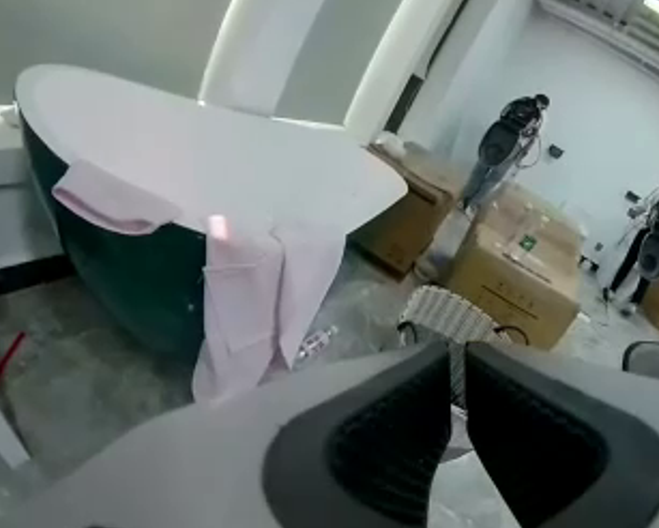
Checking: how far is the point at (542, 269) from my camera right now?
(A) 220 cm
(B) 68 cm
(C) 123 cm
(C)
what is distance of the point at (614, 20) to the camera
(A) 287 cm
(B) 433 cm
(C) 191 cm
(C)
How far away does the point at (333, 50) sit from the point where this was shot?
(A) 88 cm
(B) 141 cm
(B)
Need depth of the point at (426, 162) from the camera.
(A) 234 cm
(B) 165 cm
(B)
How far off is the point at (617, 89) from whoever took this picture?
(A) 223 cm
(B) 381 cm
(A)
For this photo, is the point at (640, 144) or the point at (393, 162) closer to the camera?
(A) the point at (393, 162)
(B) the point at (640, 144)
(A)
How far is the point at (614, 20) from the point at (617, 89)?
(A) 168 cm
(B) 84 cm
(B)
